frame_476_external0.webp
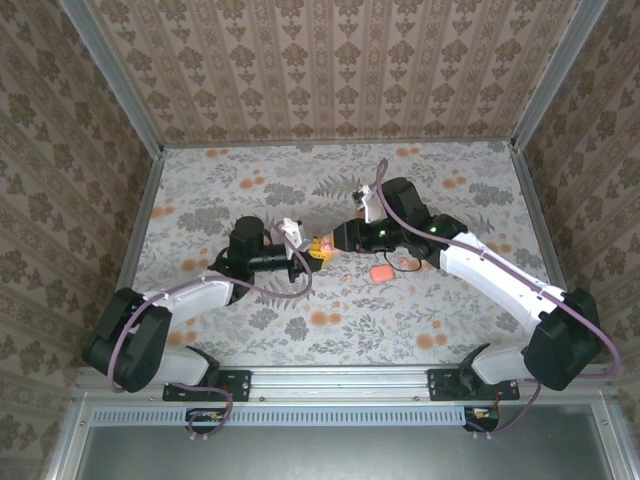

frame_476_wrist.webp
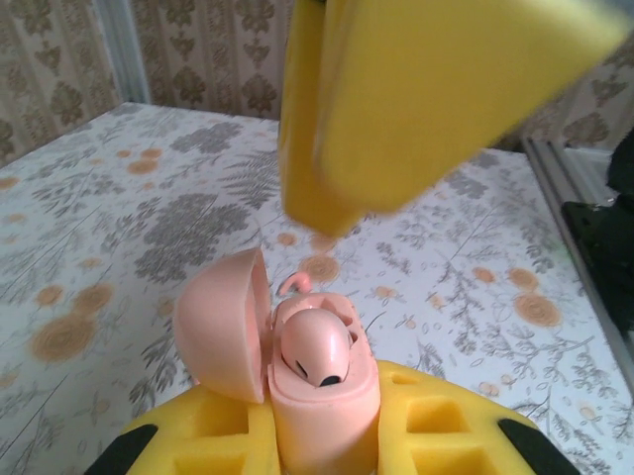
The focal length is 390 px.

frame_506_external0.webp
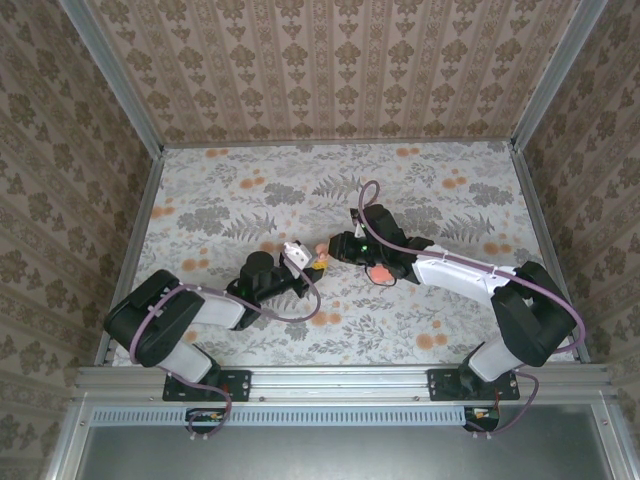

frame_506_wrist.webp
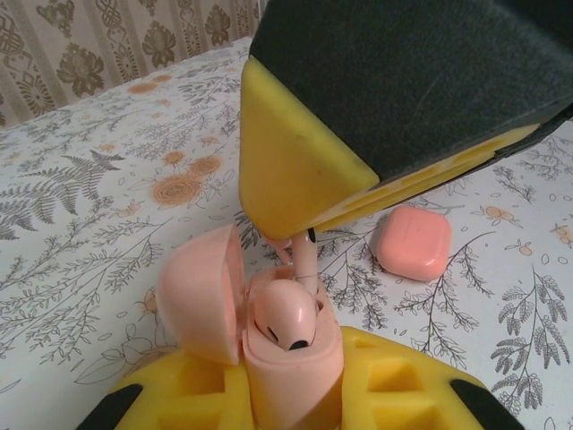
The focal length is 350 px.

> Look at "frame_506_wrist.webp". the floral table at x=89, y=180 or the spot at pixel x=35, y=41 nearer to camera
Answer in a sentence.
Of the floral table at x=89, y=180 and the spot at pixel x=35, y=41, nearest the camera position is the floral table at x=89, y=180.
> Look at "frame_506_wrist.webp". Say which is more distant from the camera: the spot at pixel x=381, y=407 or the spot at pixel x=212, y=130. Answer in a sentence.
Of the two, the spot at pixel x=381, y=407 and the spot at pixel x=212, y=130, the farther is the spot at pixel x=212, y=130.
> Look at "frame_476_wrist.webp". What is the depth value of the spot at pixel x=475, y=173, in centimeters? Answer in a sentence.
The photo places the spot at pixel x=475, y=173 at a depth of 54.8 cm.
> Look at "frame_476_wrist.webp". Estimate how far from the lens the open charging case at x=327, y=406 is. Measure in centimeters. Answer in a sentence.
The camera depth at the open charging case at x=327, y=406 is 6.1 cm.
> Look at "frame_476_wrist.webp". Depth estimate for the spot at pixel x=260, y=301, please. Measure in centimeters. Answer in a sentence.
From the lens, the spot at pixel x=260, y=301 is about 7.9 cm away.
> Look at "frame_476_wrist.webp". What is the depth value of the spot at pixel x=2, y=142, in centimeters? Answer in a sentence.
The z-distance from the camera to the spot at pixel x=2, y=142 is 53.9 cm.
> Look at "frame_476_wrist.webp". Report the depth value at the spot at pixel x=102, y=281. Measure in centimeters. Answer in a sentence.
From the look of it, the spot at pixel x=102, y=281 is 35.1 cm from the camera.
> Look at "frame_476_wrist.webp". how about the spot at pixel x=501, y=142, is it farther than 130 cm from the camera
no
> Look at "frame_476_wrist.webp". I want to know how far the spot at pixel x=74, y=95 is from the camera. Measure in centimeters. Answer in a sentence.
The camera depth at the spot at pixel x=74, y=95 is 64.4 cm.
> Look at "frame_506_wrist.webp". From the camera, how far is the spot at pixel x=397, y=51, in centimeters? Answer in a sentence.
The camera is separated from the spot at pixel x=397, y=51 by 5.5 cm.
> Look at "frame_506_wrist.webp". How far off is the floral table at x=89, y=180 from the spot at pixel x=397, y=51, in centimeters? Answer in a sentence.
The spot at pixel x=397, y=51 and the floral table at x=89, y=180 sit about 34.0 cm from each other.
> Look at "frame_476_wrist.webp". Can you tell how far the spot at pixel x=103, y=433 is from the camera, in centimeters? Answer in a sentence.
The z-distance from the camera to the spot at pixel x=103, y=433 is 24.5 cm.
